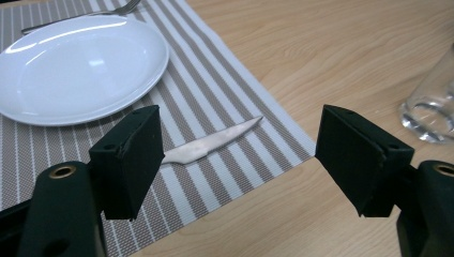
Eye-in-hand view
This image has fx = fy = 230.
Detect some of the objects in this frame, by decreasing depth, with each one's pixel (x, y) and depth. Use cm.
1. white plate: [80, 70], 28.8 cm
2. striped placemat: [203, 90], 28.0 cm
3. clear drinking glass: [428, 111], 24.3 cm
4. silver knife: [197, 149], 22.5 cm

